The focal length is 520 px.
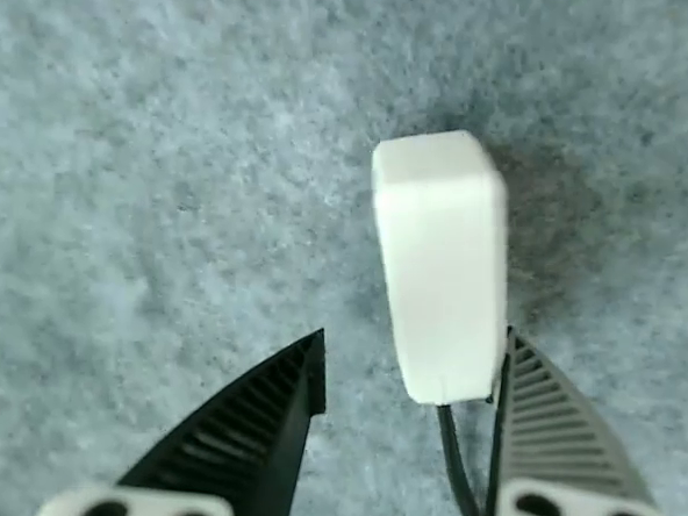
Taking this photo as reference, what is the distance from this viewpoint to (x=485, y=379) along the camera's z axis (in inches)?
4.22

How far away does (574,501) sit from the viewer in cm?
7.4

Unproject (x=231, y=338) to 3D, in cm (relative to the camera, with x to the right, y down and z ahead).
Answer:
(-2.9, 2.1, 13.6)

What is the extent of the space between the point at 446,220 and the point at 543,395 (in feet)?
0.130

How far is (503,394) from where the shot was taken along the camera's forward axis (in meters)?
0.100

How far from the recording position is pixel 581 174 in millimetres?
111

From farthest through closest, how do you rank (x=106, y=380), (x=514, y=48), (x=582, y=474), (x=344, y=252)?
(x=106, y=380)
(x=344, y=252)
(x=514, y=48)
(x=582, y=474)

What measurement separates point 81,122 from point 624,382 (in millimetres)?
141

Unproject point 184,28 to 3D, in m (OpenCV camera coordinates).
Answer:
(-0.032, -0.046, 0.107)

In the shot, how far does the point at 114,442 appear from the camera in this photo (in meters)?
0.154

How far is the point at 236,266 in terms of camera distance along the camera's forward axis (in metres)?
0.127

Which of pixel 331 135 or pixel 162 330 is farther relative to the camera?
pixel 162 330

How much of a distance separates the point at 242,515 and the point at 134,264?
74 millimetres

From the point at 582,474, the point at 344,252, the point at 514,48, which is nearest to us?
the point at 582,474

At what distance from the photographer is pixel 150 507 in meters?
0.073

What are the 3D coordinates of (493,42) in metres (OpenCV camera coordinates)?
(0.029, -0.042, 0.102)

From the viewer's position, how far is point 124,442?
0.505ft

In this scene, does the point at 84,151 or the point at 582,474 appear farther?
the point at 84,151

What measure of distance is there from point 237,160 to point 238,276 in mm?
28

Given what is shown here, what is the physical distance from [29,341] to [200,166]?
2.78 inches

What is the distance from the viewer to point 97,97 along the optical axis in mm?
114

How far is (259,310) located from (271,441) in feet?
0.145

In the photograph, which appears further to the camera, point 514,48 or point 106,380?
point 106,380
